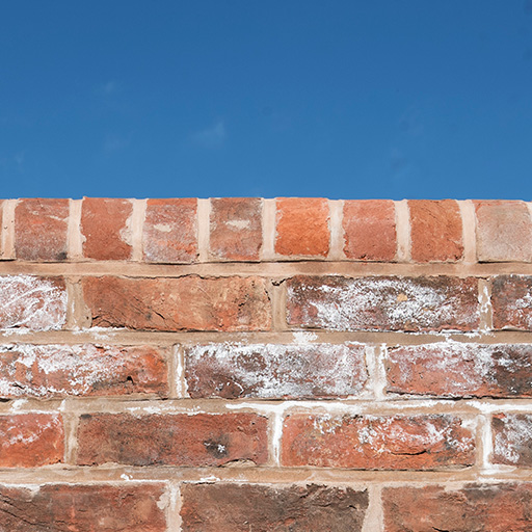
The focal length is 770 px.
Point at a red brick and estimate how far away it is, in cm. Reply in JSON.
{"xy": [483, 369], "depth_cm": 86.7}
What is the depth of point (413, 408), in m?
0.87
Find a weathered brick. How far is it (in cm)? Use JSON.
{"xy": [375, 442], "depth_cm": 86.4}
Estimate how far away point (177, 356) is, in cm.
86.2
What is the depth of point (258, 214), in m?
0.87
